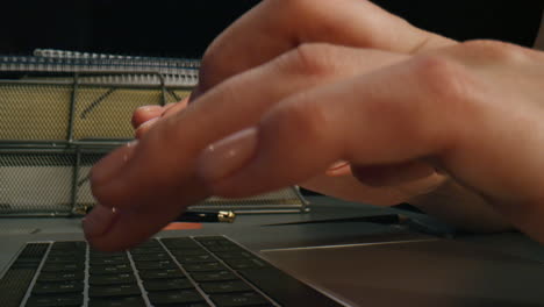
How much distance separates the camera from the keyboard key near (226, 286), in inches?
9.7 in
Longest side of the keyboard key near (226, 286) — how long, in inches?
0.6 in
